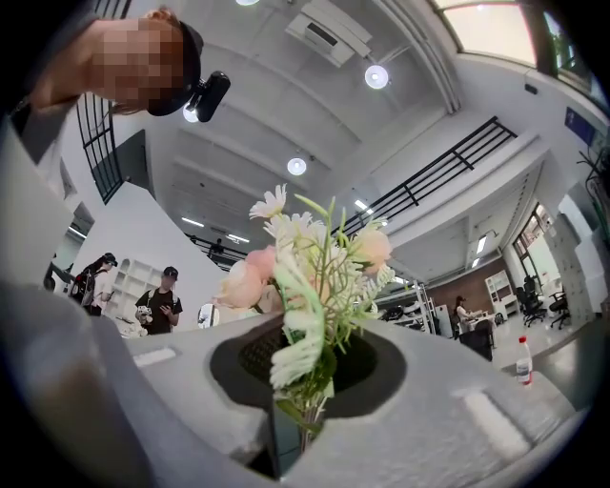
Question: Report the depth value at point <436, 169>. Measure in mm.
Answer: Around 2254 millimeters

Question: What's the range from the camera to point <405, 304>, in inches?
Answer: Around 89.6 inches

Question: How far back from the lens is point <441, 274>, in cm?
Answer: Around 488.8 centimeters

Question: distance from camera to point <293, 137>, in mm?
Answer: Around 4298 millimeters

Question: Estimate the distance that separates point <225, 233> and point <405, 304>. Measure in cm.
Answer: Around 894.7 centimeters

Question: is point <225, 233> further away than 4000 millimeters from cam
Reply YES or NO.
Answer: YES

